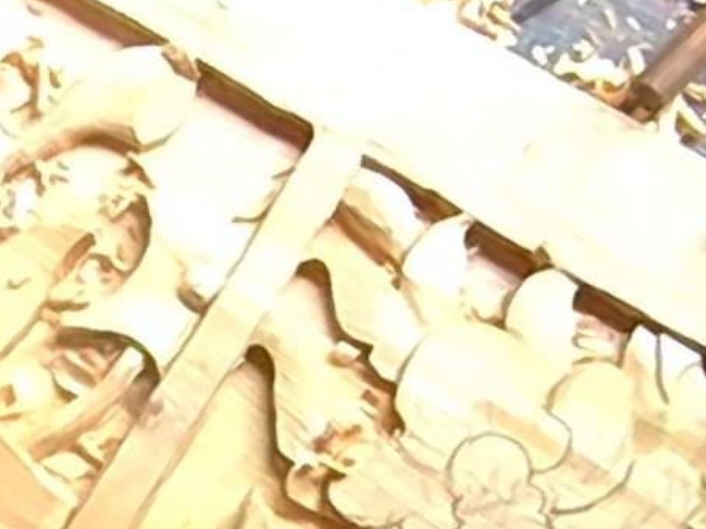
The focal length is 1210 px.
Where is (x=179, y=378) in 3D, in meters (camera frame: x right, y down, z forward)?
(-0.050, 0.033, 0.347)

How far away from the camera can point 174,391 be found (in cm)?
34.6

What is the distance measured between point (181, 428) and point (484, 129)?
0.415ft

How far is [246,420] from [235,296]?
36 millimetres

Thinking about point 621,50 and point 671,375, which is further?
point 621,50

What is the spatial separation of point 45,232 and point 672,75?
0.217m

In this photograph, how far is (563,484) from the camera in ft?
1.134

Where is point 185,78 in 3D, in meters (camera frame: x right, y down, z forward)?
(-0.051, -0.057, 0.368)

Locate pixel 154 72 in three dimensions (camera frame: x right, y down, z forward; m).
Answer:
(-0.061, -0.059, 0.368)

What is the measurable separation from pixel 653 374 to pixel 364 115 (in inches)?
4.42

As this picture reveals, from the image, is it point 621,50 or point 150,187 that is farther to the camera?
point 621,50

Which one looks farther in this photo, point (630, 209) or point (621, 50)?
point (621, 50)

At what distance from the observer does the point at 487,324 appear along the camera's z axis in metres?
0.358

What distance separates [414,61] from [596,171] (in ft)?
0.213

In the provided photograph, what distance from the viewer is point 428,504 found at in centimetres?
34.2

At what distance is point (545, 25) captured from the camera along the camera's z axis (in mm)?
434

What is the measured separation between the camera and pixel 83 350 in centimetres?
35.3

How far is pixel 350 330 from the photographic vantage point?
355mm

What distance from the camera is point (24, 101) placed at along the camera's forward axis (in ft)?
1.208

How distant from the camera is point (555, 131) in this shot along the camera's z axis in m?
0.369

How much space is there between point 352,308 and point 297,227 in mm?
29
